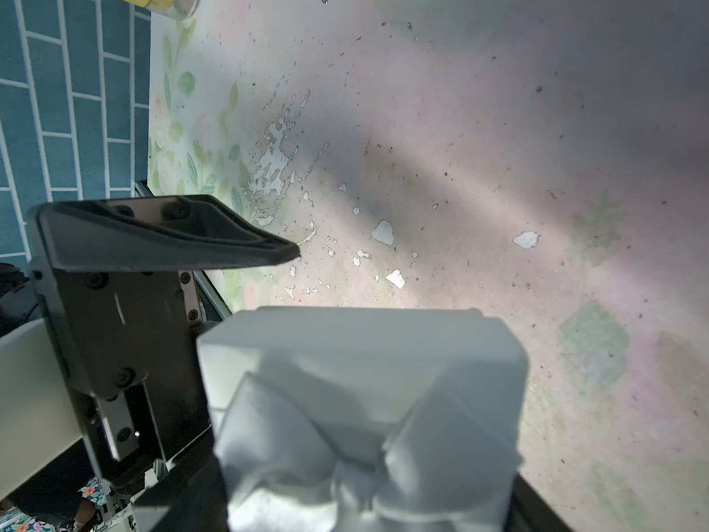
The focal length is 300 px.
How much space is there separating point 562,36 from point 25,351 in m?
0.271

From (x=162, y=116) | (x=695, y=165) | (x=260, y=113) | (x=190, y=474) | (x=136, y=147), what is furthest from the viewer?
(x=136, y=147)

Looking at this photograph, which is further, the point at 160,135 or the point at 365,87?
the point at 160,135

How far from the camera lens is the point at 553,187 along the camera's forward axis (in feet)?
0.544

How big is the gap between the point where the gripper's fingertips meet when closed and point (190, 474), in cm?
6.2

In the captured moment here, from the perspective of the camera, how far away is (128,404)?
12.3cm

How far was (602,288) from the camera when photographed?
6.27 inches

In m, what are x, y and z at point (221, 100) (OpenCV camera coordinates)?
(-0.155, -0.179, 0.351)

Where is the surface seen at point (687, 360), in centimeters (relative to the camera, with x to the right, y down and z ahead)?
(15.8, 4.2, 14.3)

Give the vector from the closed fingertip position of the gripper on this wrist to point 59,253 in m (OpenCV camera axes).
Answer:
(-0.097, -0.057, 0.004)

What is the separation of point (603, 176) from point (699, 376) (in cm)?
9.8

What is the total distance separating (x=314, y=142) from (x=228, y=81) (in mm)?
151

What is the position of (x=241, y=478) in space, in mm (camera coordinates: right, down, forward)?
(-26, 45, 66)

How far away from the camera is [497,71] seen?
6.84 inches

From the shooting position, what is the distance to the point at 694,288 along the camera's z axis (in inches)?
5.45

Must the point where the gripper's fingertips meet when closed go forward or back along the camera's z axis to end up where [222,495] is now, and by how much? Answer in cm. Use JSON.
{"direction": "back", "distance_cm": 2.1}

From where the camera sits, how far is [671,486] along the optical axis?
0.153 m

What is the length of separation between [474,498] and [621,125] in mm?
170

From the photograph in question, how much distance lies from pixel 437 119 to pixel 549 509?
7.62 inches

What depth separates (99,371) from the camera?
113 mm

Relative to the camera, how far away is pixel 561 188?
164 millimetres

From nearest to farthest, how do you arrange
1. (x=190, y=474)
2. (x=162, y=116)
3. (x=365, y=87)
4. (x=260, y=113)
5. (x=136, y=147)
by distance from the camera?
(x=190, y=474) → (x=365, y=87) → (x=260, y=113) → (x=162, y=116) → (x=136, y=147)

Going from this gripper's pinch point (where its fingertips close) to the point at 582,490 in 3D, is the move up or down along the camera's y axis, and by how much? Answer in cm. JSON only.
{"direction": "down", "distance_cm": 7.4}

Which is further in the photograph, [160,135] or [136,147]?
[136,147]

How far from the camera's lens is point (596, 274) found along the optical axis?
0.524ft

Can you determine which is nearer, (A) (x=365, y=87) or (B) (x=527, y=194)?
(B) (x=527, y=194)

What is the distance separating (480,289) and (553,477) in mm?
119
